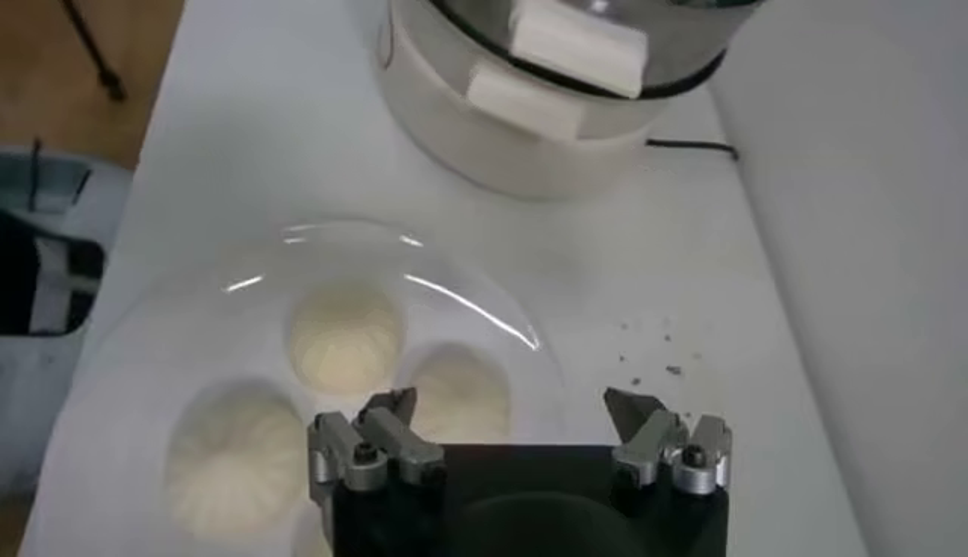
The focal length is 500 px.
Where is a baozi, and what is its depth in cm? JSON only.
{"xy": [348, 336], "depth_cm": 36.6}
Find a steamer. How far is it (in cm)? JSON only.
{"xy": [560, 93], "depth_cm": 32.5}
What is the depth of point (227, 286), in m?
0.345
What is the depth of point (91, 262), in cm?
81.6
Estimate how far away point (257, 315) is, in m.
0.351
